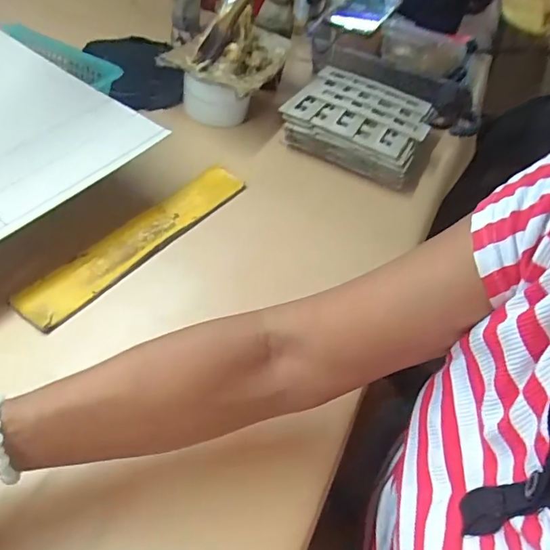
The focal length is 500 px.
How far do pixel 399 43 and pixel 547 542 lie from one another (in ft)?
2.322

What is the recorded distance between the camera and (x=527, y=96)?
1341 mm

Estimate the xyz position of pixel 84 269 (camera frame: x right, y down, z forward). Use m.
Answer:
(-0.174, -0.005, 0.460)

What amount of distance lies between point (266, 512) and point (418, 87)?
602 millimetres

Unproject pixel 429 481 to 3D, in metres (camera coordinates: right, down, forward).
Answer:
(0.087, 0.117, 0.286)

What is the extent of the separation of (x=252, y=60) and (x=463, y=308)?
1.520ft

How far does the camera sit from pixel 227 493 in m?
0.363

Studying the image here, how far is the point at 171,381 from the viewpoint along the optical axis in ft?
0.985

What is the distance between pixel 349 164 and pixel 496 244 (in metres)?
0.381

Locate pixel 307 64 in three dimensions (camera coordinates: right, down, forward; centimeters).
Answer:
(5.2, -34.0, 81.6)

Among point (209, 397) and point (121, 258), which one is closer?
point (209, 397)

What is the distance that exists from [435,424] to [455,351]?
45mm

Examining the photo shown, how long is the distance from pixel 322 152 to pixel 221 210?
0.156 meters

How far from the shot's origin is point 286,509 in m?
0.361

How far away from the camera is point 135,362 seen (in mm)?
301

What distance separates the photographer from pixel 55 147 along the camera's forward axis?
47.5cm

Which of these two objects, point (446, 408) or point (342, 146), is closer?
point (446, 408)

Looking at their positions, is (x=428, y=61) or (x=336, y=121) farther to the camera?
(x=428, y=61)

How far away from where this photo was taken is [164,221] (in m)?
0.518

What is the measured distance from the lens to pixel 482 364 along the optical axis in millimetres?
261

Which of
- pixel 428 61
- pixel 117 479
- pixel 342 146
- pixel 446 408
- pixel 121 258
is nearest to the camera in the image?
pixel 446 408

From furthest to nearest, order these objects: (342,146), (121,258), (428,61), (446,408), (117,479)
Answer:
(428,61) → (342,146) → (121,258) → (117,479) → (446,408)

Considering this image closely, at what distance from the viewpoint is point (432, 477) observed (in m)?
0.284
